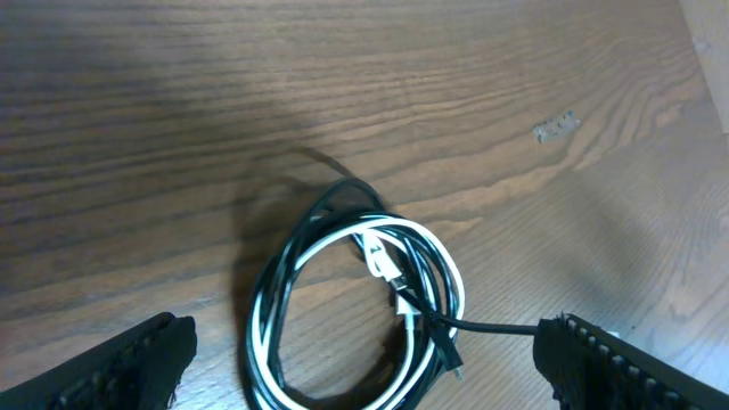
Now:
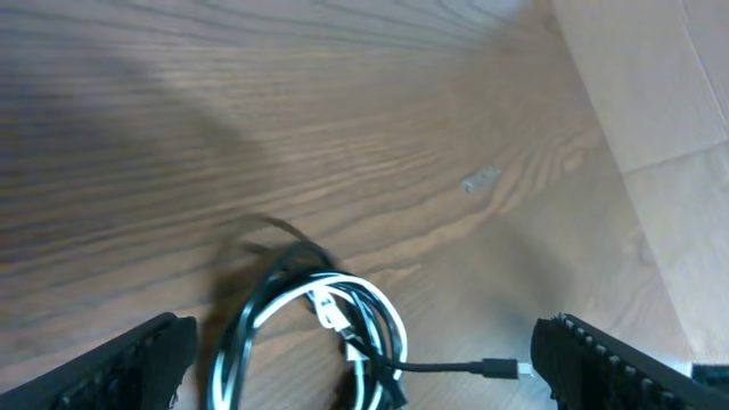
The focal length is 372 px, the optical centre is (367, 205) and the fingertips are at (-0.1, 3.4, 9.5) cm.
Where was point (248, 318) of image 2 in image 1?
[289, 259]
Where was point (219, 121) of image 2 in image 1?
[264, 45]
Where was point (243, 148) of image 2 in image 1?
[290, 76]
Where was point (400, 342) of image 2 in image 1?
[457, 297]
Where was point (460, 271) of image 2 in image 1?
[527, 229]
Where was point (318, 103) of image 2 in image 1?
[374, 30]
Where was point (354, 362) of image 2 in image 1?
[405, 316]
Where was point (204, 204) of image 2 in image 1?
[247, 134]
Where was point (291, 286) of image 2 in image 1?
[336, 227]
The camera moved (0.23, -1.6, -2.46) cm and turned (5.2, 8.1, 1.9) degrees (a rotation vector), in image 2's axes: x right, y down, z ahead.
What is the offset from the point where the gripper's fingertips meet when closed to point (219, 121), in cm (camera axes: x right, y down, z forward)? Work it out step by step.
Same point in image 1: (264, 45)
Lens distortion: small
Corrected for the turn = (264, 45) rotated by (-5.2, -8.1, -1.9) degrees = (204, 81)
Shift in y = 81 - 121 = -40 px
Pixels from centre = 81 - 205 = -124 px
Depth = (focal length * move down - pixels from centre * move ahead) / shift = (372 * (-1.6) - (-124) * (-2.46)) / (-40) = (-595.2 - 305.04) / (-40) = -900.24 / (-40) = 22.5 cm
Right of the camera = (x - centre x) * depth / focal length = (219 - 367) * 22.5 / 372 = -9.0 cm
Down from the camera = (y - centre y) * depth / focal length = (121 - 205) * 22.5 / 372 = -5.1 cm
From the fingertips = (right, down, depth) - fingertips = (-9.0, -5.1, 22.5) - (-0.1, 3.4, 9.5) = (-8.9, -8.5, 13.0) cm
Between the fingers? no
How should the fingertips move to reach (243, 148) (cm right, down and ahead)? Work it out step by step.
Same point in image 1: (290, 76)
Lens distortion: small
Corrected for the turn = (290, 76) rotated by (-5.2, -8.1, -1.9) degrees = (232, 112)
Shift in y = 112 - 148 = -36 px
Pixels from centre = 112 - 205 = -93 px
Depth = (focal length * move down - pixels from centre * move ahead) / shift = (372 * (-1.6) - (-93) * (-2.46)) / (-36) = (-595.2 - 228.78) / (-36) = -823.98 / (-36) = 22.9 cm
Right of the camera = (x - centre x) * depth / focal length = (243 - 367) * 22.9 / 372 = -7.6 cm
Down from the camera = (y - centre y) * depth / focal length = (148 - 205) * 22.9 / 372 = -3.5 cm
From the fingertips = (right, down, depth) - fingertips = (-7.6, -3.5, 22.9) - (-0.1, 3.4, 9.5) = (-7.5, -6.9, 13.4) cm
Between the fingers? no
